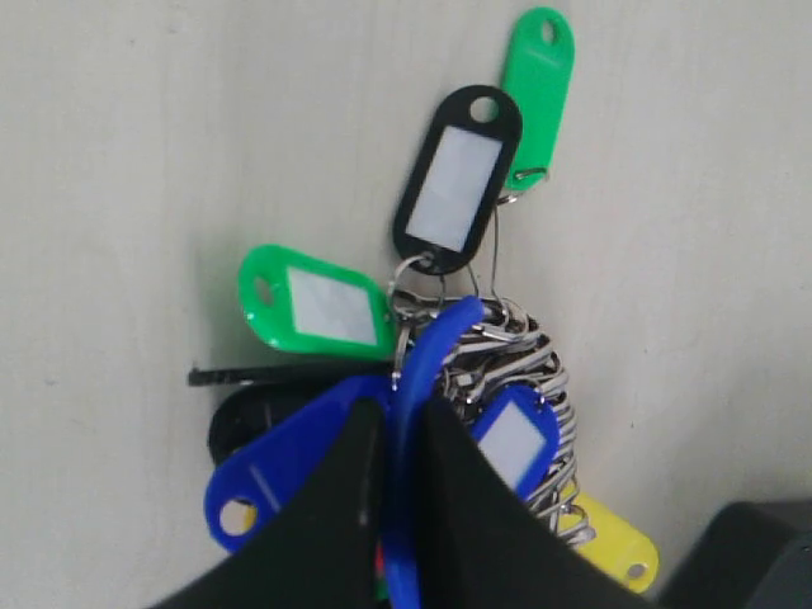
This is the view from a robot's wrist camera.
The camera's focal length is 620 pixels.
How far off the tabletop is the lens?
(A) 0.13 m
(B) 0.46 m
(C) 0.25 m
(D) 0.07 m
(A) 0.13 m
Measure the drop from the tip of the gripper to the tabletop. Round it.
0.03 m
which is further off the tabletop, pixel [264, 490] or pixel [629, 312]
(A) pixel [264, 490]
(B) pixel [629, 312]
(A) pixel [264, 490]
